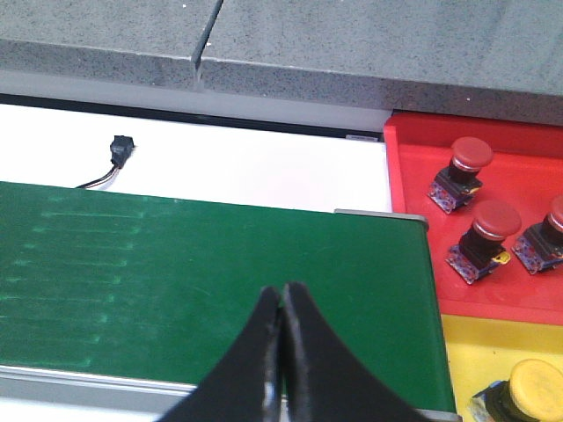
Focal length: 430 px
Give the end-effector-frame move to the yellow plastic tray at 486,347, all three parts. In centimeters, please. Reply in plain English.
You'd move 16.7 centimeters right, 17.0 centimeters down and 20.0 centimeters forward.
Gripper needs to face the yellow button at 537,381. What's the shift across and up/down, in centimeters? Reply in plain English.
15.7 centimeters right and 13.0 centimeters down, then it's aligned.
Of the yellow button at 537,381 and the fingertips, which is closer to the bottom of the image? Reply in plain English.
The yellow button at 537,381 is nearer the bottom of the image than the fingertips.
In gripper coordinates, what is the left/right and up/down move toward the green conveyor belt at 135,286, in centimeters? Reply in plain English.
The sideways and vertical offset from the gripper's axis to the green conveyor belt at 135,286 is 10.6 centimeters left and 9.5 centimeters down.
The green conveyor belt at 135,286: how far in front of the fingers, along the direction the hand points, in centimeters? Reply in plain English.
17.1 centimeters ahead.
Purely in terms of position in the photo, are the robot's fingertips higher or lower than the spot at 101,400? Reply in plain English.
The robot's fingertips are higher in the photo.
